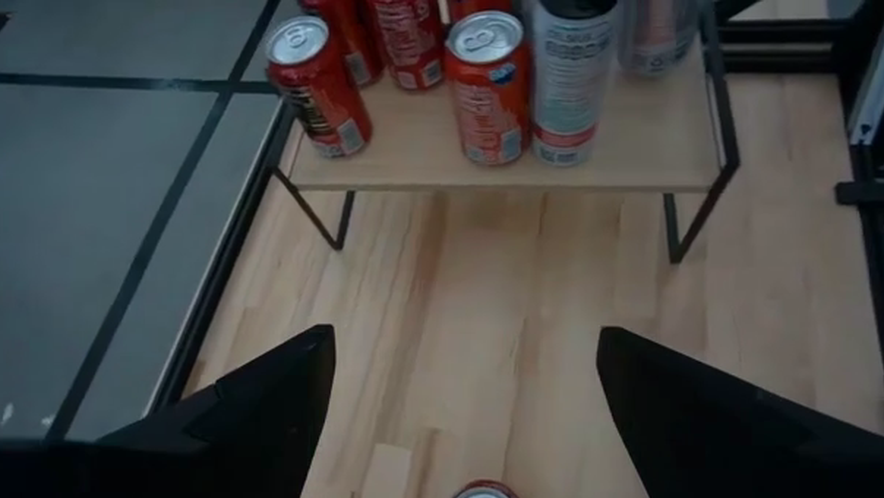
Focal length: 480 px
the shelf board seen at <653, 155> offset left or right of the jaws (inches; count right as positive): +7.5
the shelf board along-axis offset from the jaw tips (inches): 13.2
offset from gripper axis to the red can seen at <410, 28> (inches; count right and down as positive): (-1.1, -4.5)
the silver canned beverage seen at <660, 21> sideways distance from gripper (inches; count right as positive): +7.2
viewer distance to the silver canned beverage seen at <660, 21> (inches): 15.5
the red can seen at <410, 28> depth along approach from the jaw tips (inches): 15.0
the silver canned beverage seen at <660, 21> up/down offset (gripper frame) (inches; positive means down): -4.5
